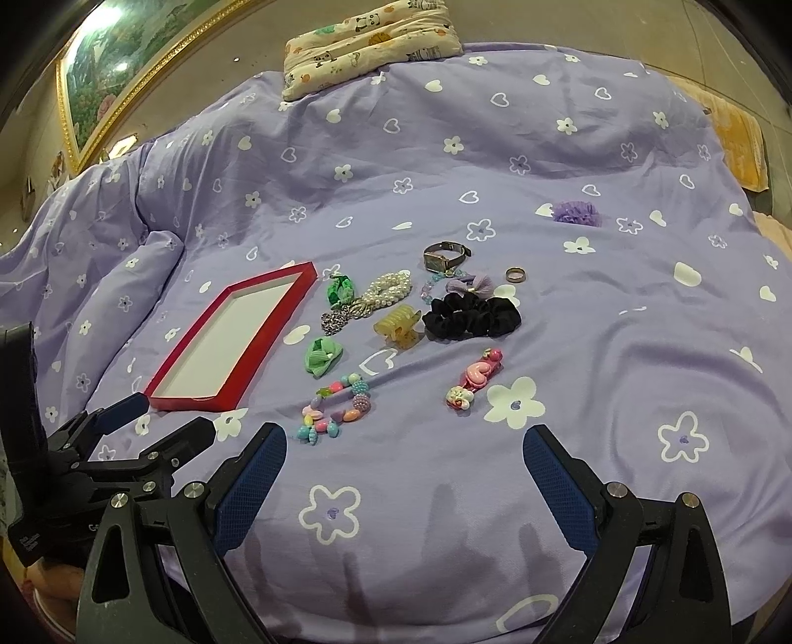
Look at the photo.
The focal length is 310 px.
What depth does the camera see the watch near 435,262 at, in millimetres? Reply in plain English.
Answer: In this image, the depth of the watch near 435,262 is roughly 378 millimetres.
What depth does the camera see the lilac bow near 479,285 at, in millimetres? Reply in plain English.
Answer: In this image, the depth of the lilac bow near 479,285 is roughly 310 millimetres.
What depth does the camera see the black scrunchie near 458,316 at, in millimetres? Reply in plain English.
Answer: In this image, the depth of the black scrunchie near 458,316 is roughly 274 millimetres.
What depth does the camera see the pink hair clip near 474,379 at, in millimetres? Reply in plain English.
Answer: In this image, the depth of the pink hair clip near 474,379 is roughly 221 millimetres.
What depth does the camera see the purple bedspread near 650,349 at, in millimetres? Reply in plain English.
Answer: In this image, the depth of the purple bedspread near 650,349 is roughly 187 millimetres.
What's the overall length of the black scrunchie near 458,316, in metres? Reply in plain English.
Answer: Based on the photo, the length of the black scrunchie near 458,316 is estimated at 0.092 metres.
